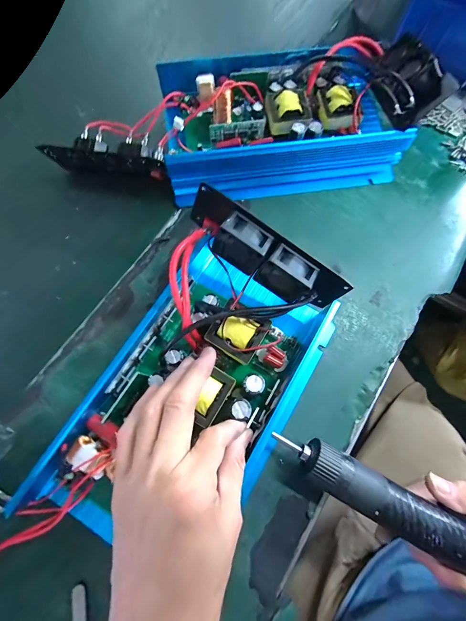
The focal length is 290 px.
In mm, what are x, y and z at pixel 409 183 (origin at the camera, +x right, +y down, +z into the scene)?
(215, -155, 347)

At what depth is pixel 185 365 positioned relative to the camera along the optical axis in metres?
0.220

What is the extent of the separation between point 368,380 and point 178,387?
19.6cm

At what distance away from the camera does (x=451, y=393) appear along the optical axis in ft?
3.297

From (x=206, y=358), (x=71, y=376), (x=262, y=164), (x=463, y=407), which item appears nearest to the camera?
(x=206, y=358)

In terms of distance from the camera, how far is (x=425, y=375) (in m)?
1.065

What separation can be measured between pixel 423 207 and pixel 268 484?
349 millimetres

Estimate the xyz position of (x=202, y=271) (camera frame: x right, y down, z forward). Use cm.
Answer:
(-3.2, -4.1, 30.0)

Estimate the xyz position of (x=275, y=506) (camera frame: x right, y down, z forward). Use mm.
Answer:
(38, 173, 252)

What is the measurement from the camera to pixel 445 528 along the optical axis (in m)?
0.221

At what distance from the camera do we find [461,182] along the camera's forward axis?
34.7 cm

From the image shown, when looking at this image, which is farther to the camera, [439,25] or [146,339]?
[439,25]

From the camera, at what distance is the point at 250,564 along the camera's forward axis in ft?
0.781

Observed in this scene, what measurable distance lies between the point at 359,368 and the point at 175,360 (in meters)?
0.183

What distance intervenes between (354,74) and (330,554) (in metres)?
0.593

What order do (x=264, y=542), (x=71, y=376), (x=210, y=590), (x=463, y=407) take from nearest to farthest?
1. (x=210, y=590)
2. (x=264, y=542)
3. (x=71, y=376)
4. (x=463, y=407)

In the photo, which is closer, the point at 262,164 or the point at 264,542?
the point at 264,542

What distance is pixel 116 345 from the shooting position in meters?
0.284

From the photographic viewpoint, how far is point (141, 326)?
0.249 metres

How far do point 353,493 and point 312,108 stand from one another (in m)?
0.382

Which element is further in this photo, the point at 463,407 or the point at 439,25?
the point at 463,407

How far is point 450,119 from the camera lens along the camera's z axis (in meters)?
0.371

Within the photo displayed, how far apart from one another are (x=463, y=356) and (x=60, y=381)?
3.595 ft
